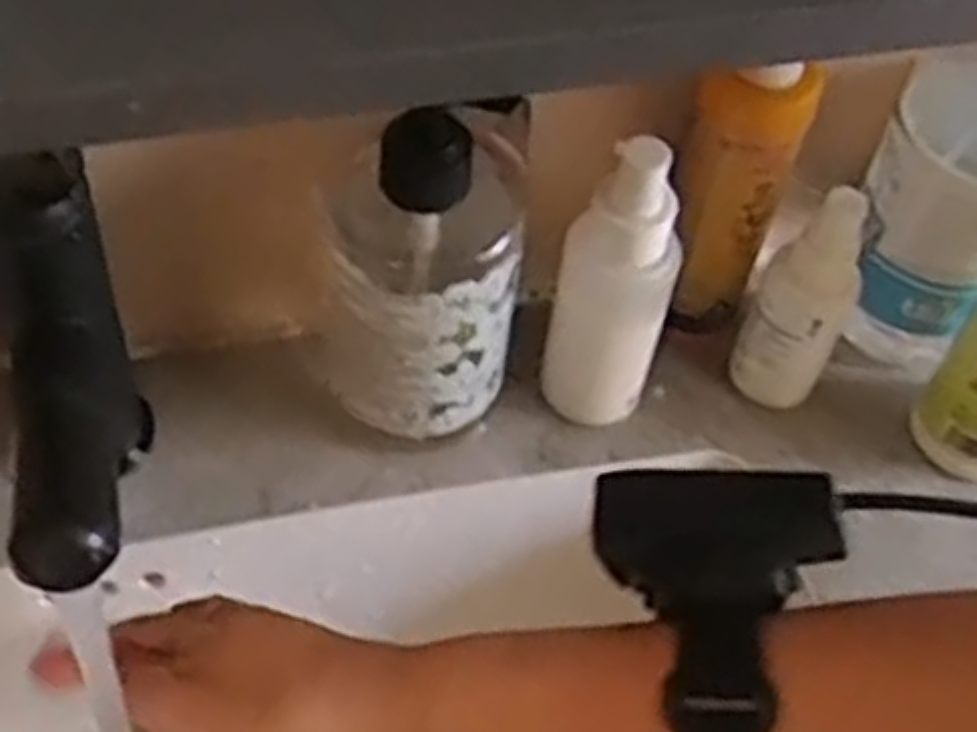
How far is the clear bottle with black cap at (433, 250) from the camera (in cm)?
46.3
